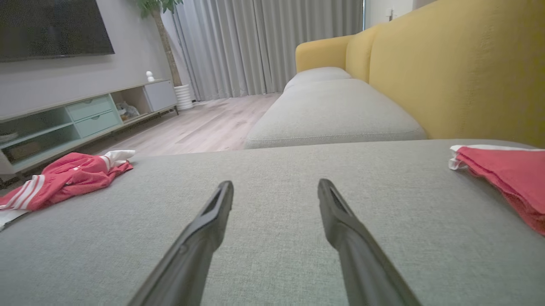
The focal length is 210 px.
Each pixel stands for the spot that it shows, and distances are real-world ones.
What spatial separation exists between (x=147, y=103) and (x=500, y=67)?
2939 mm

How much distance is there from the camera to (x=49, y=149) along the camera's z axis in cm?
164.3

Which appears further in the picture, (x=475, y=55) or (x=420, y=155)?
(x=475, y=55)

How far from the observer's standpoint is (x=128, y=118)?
7.807 ft

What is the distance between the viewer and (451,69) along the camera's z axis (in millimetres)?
510

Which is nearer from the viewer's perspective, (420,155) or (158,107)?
(420,155)

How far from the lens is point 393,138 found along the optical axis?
1.935 feet

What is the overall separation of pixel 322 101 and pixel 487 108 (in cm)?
51.1

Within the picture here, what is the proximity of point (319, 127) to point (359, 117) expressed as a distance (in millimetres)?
134

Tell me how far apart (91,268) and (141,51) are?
3.465 meters

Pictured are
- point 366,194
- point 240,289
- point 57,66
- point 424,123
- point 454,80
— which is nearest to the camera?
point 240,289

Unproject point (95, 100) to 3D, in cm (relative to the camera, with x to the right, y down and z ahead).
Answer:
(-164.1, -64.3, 189.1)

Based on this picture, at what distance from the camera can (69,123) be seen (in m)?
1.689

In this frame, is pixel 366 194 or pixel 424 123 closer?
pixel 366 194

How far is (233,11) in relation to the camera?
10.437ft

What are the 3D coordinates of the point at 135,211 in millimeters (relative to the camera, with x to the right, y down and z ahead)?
(-208, 63, 314)

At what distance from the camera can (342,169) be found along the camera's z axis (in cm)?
33.4

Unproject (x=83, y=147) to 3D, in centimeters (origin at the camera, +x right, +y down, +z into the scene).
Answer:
(-203.8, -24.3, 219.5)

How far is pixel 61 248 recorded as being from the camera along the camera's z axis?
10.62 inches

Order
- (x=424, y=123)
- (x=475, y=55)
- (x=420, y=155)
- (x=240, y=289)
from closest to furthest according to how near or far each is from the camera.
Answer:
(x=240, y=289) → (x=420, y=155) → (x=475, y=55) → (x=424, y=123)

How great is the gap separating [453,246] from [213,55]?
4.072 metres

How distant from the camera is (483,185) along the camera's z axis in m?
0.261

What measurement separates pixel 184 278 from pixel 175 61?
402.7 cm
